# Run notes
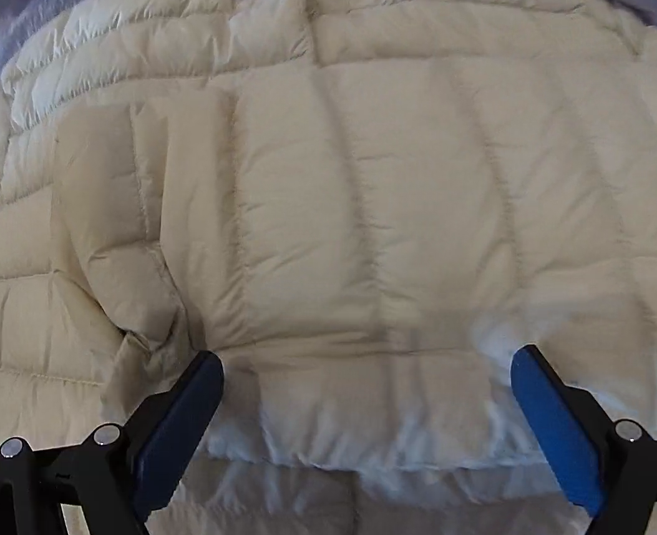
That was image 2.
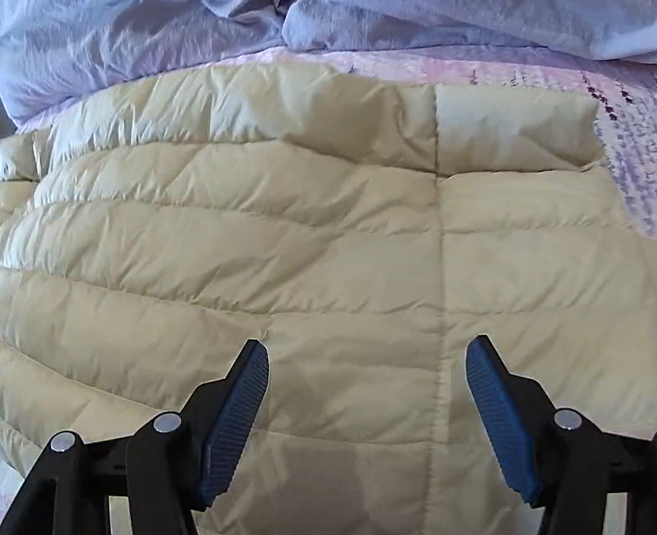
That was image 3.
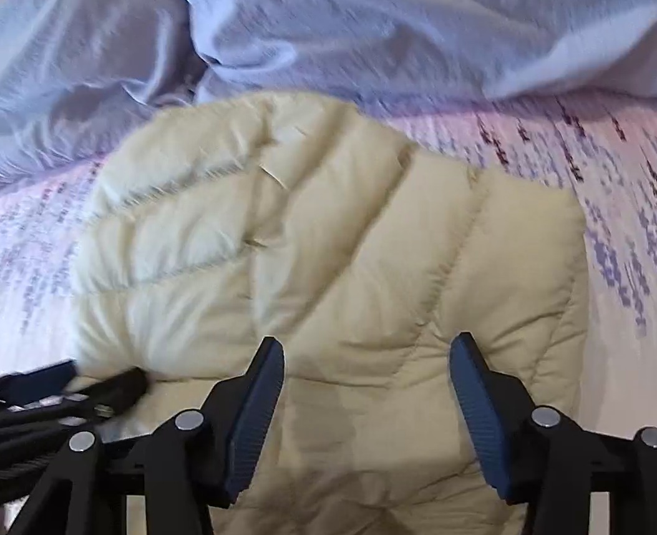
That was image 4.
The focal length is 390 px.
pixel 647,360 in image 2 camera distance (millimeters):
102
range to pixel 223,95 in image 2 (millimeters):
144
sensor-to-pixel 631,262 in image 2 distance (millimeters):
115
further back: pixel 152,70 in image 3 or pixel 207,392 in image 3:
pixel 152,70 in image 3
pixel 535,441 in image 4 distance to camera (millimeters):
68
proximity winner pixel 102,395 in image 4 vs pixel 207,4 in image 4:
pixel 102,395 in image 4
